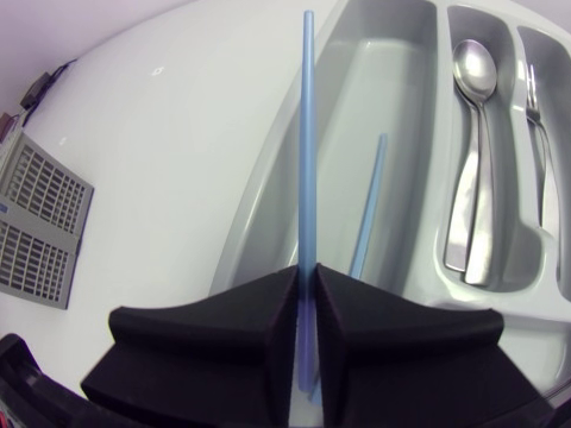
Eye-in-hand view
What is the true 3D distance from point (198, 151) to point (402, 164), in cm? Roughly 16.4 cm
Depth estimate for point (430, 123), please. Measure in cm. Roughly 11.7 cm
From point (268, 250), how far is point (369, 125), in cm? Roughly 11.5 cm
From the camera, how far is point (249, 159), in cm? Roughly 20.1 cm
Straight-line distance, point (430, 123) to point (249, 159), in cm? Roughly 13.1 cm
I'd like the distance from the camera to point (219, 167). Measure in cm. Roughly 20.7 cm
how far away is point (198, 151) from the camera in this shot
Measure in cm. Roughly 22.1 cm
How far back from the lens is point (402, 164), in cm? Roughly 16.2 cm
